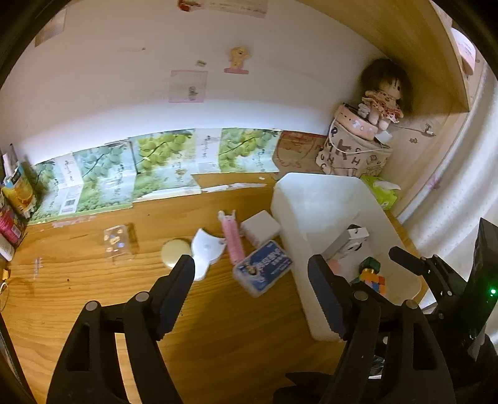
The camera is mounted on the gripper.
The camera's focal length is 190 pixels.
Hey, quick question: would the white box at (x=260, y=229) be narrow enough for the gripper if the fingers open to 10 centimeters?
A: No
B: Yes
B

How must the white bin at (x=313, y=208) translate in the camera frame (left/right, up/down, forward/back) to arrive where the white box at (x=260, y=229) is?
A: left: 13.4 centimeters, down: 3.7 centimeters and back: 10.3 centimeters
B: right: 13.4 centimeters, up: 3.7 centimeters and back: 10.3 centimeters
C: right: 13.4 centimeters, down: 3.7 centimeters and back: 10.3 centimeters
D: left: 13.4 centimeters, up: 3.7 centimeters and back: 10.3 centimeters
A

